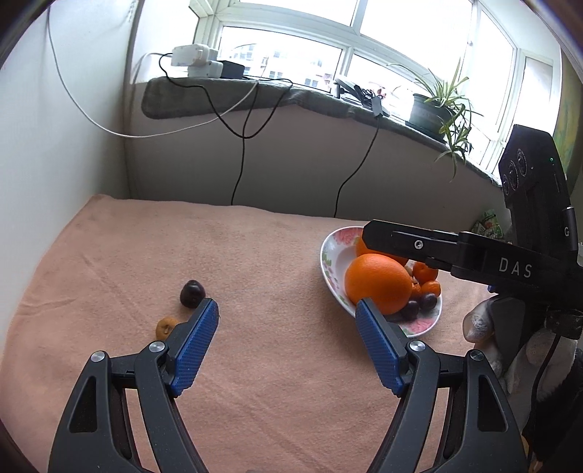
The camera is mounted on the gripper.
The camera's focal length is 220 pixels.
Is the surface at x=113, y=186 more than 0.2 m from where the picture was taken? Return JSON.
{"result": true}
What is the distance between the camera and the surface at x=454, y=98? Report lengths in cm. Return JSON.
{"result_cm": 42}
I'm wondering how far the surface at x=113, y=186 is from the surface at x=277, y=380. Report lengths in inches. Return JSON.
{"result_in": 18}
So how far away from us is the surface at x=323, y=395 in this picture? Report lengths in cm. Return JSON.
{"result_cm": 16}
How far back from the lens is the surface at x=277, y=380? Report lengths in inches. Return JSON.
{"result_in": 7}
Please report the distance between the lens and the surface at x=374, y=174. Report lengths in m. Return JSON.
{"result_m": 0.49}
